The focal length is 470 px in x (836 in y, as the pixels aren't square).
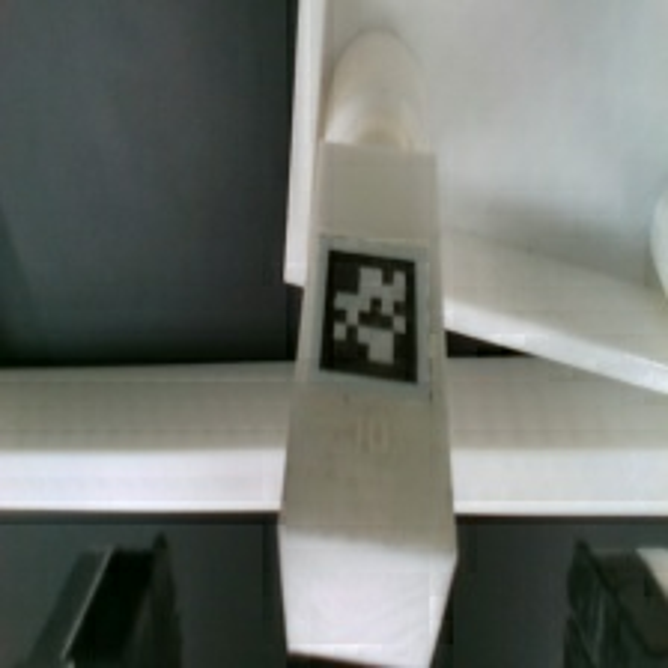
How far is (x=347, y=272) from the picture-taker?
10.5cm

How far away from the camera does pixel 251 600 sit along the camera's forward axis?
0.274 m

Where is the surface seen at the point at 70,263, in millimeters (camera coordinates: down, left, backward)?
(-15, 111, -196)

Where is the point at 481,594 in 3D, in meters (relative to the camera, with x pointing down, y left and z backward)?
(0.081, -0.077, -0.255)

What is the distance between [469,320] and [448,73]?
0.045 m

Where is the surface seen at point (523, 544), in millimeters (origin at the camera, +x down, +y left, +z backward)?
(61, -93, -238)

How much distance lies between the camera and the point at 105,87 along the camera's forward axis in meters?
0.167

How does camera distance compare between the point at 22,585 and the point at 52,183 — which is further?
the point at 22,585

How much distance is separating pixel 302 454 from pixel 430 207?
0.049m

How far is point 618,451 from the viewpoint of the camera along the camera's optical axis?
0.561 ft

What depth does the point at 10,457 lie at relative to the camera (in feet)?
0.639

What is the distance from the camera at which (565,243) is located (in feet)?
0.561

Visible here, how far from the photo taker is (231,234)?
0.185 m

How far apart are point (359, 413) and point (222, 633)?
0.759 ft

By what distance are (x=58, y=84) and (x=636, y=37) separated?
0.192m

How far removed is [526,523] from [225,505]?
145 millimetres

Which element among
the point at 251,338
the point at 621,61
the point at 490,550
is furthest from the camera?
the point at 490,550

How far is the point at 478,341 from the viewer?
193 millimetres

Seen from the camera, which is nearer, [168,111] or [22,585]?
[168,111]

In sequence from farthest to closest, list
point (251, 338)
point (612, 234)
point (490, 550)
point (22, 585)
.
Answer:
point (22, 585) > point (490, 550) > point (251, 338) > point (612, 234)

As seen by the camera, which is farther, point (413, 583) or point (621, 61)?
point (621, 61)

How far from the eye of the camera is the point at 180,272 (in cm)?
19.3

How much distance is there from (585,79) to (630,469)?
0.082 metres
